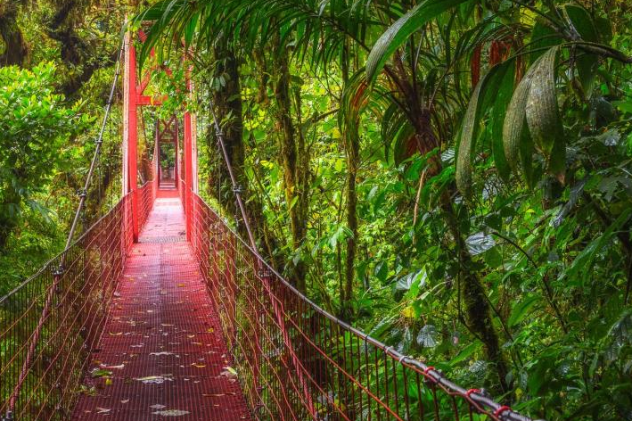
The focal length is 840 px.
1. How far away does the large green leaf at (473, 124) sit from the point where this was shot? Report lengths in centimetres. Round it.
Approximately 498 centimeters.
